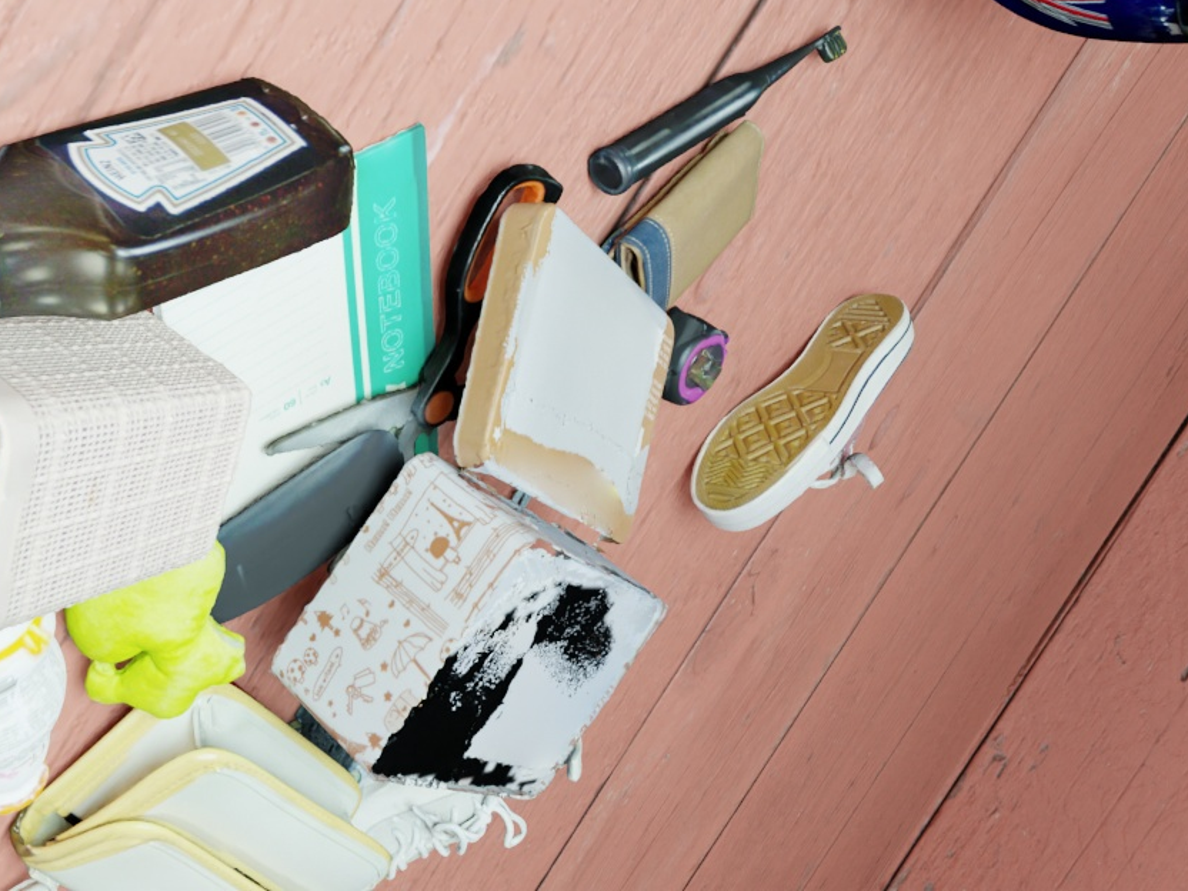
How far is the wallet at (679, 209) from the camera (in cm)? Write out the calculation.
Edges: (763, 136), (629, 277)
True span ≈ 11.2 cm
Span in pixels = √((763 - 629)² + (277 - 136)²) = 195 px
Focal length ≈ 1310 px
Depth = focal length × true span / span in pixels = 1310 × 11.2 / 195 = 75.2 cm
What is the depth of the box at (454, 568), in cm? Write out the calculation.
Edges: (634, 282), (379, 778)
True span ≈ 27.4 cm
Span in pixels = √((634 - 379)² + (778 - 282)²) = 558 px
Depth = focal length × true span / span in pixels = 1310 × 27.4 / 558 = 64.3 cm
